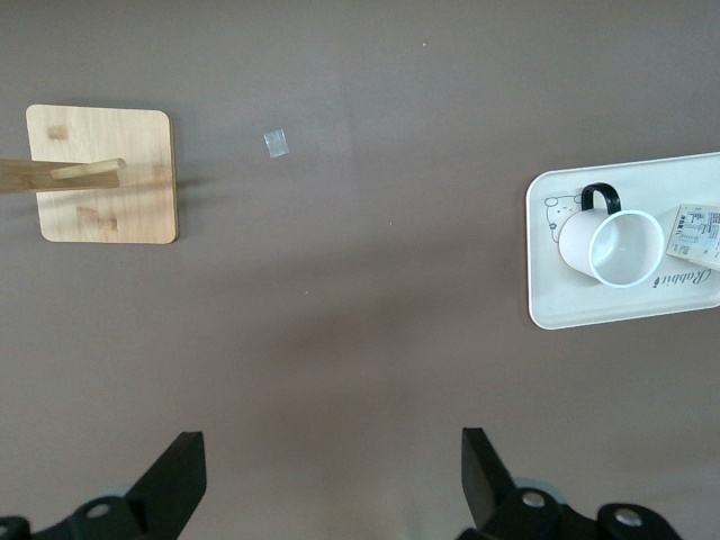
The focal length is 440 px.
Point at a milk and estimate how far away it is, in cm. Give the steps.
Position in the image: (694, 234)
Opposite edges: (693, 205), (693, 262)
Span in the image = 262 - 205 = 57 px
True span ≈ 8.0 cm
Distance from the camera = focal length · true span / span in the image = 440 · 8.0 / 57 = 61.8 cm
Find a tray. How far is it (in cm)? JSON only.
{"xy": [563, 304], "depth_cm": 61.4}
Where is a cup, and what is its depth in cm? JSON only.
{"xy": [613, 242], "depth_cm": 59.7}
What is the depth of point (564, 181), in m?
0.577
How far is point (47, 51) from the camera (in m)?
0.499
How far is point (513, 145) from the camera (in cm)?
56.3
